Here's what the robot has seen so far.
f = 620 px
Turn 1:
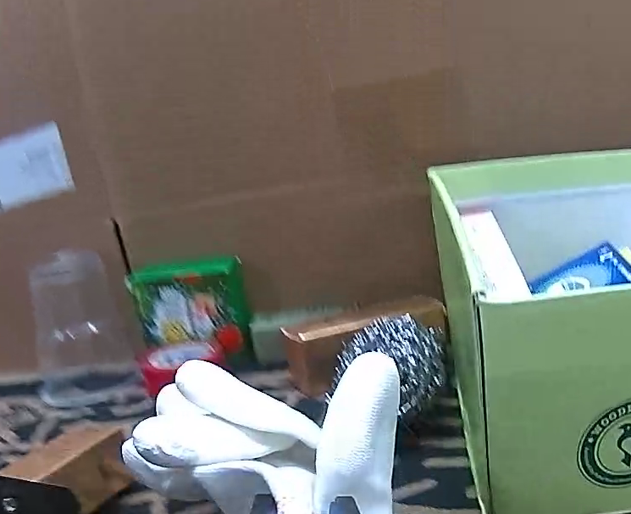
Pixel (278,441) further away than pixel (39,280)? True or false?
false

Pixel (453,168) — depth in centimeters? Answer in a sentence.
Its depth is about 31.1 cm.

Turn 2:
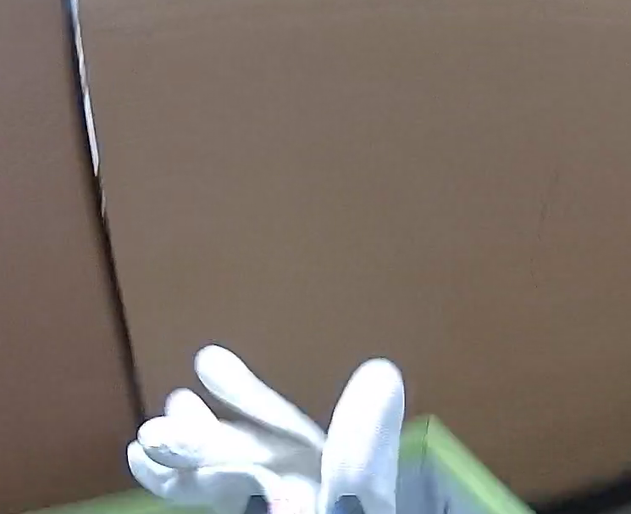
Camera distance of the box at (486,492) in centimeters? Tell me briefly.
About 24.5 cm from the camera.

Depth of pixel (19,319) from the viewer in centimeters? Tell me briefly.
Somewhere near 26.9 cm.

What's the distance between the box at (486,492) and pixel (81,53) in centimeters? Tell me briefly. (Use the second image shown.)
Around 26.5 cm, point to point.

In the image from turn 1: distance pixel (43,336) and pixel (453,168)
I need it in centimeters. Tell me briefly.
Just about 24.5 cm.

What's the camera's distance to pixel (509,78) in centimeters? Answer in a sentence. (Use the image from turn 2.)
It's 32.9 cm away.

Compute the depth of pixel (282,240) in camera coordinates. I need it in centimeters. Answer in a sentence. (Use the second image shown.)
It's roughly 30.1 cm from the lens.

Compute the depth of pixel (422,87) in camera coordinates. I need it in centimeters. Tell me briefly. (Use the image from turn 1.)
Around 33.1 cm.

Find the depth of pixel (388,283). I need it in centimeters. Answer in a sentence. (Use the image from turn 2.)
The camera is 31.7 cm from pixel (388,283).

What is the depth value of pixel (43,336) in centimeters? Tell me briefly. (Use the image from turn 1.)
Depth: 34.1 cm.

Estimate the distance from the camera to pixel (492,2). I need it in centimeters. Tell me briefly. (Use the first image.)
31.5 cm.

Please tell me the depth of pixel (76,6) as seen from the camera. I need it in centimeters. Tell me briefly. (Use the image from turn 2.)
Depth: 26.6 cm.

